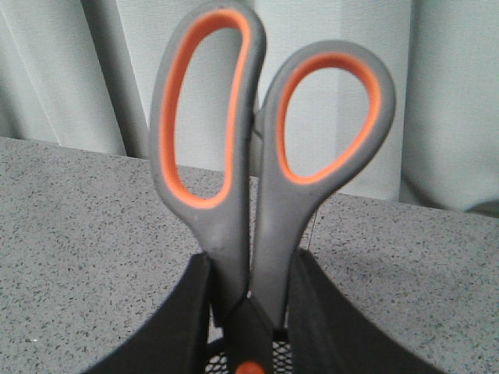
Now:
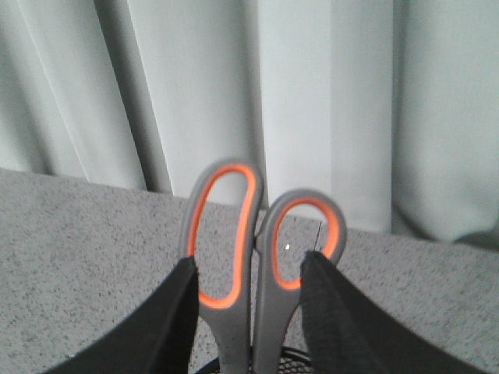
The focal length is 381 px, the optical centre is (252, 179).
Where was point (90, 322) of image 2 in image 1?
[56, 301]
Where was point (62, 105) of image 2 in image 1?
[25, 54]
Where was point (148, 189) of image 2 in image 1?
[128, 155]
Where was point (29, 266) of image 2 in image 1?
out of view
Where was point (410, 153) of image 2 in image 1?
[425, 111]
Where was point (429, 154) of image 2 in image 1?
[447, 112]
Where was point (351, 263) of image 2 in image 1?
[357, 233]
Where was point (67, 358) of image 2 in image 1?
[28, 342]
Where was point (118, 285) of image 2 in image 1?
[91, 259]
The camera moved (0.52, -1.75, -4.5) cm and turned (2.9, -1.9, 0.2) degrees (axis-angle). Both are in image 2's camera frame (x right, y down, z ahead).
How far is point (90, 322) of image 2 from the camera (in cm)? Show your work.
Same point in image 1: (56, 301)
Lens distortion: small
With the camera's turn undone = (56, 301) rotated by (-2.9, 1.9, -0.2) degrees = (69, 321)
Disparity in x = 69 - 90 = -21 px
Pixels from centre = 69 - 252 = -183 px
Depth = (focal length · move right - pixels from centre · move ahead) / disparity = (381 · 0.52 - (-183) · (-4.5)) / (-21) = (198.12 - 823.5) / (-21) = -625.38 / (-21) = 29.8 cm
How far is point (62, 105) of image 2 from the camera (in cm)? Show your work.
Same point in image 1: (25, 54)
Lens distortion: small
With the camera's turn undone = (25, 54) rotated by (-2.9, 1.9, -0.2) degrees = (45, 78)
Disparity in y = 78 - 105 = -27 px
Pixels from centre = 78 - 179 = -101 px
Depth = (focal length · move down - pixels from centre · move ahead) / disparity = (381 · (-1.75) - (-101) · (-4.5)) / (-27) = (-666.75 - 454.5) / (-27) = -1121.25 / (-27) = 41.5 cm
